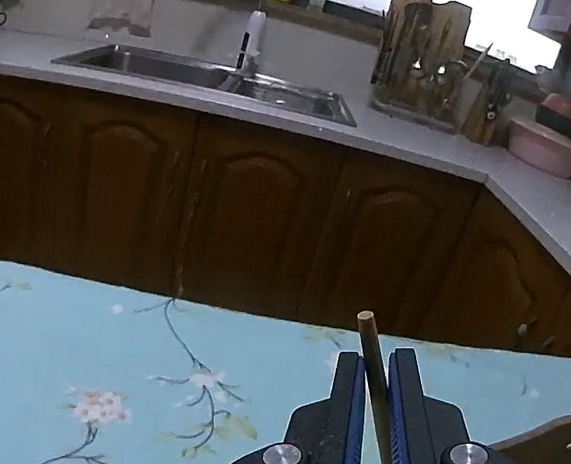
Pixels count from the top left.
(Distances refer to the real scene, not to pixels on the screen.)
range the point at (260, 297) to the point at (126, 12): 1.05 metres
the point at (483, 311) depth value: 1.02 metres
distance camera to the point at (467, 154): 1.29 metres
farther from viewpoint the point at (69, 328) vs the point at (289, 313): The point at (289, 313)
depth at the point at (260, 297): 1.30 metres
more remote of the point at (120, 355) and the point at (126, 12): The point at (126, 12)
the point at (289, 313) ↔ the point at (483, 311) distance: 0.54 metres
